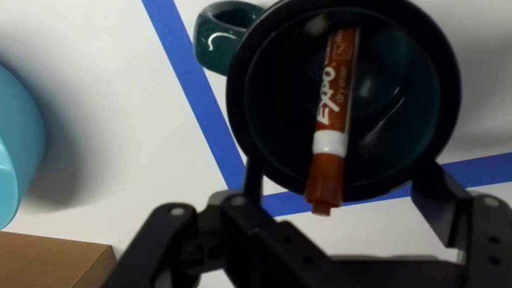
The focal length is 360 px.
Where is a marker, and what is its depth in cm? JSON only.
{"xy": [331, 99], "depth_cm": 18.1}
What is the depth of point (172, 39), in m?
0.263
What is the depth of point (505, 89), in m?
0.231
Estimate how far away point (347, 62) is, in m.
0.187
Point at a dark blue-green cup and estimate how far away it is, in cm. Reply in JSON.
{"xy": [450, 89], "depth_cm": 14.8}
